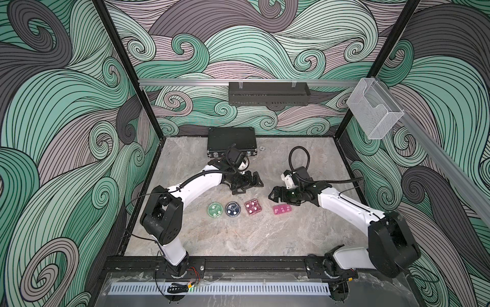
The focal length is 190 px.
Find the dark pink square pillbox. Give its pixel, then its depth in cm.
(253, 206), 91.1 cm
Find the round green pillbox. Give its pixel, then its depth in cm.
(215, 209), 90.3 cm
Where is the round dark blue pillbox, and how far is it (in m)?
(232, 209), 0.904 m
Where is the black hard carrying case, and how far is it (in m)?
(242, 140), 1.154 m
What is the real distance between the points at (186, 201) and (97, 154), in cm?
49.6
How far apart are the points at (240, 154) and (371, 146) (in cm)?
72.9
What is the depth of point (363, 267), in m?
0.529
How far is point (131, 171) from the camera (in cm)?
95.5
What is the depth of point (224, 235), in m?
0.838
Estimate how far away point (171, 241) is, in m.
0.489
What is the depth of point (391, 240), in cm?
42.1
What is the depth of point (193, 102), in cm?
109.5
